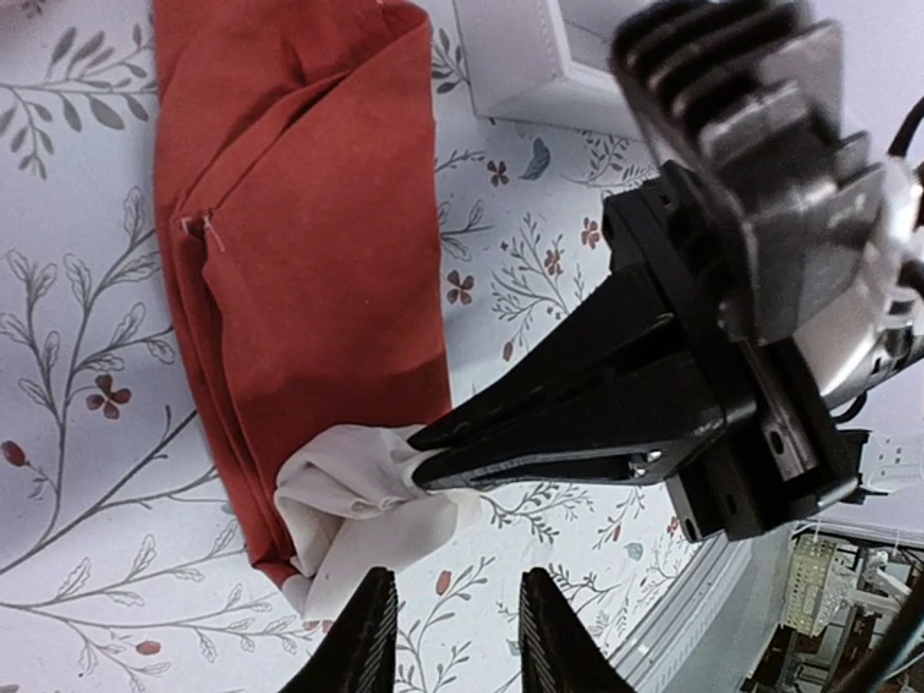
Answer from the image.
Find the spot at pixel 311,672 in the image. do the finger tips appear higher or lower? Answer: higher
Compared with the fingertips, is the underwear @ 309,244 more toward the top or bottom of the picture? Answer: top
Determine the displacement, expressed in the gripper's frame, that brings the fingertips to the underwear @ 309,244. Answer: left 43 millimeters, then up 53 millimeters, then forward 72 millimeters
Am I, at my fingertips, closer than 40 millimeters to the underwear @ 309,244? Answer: no
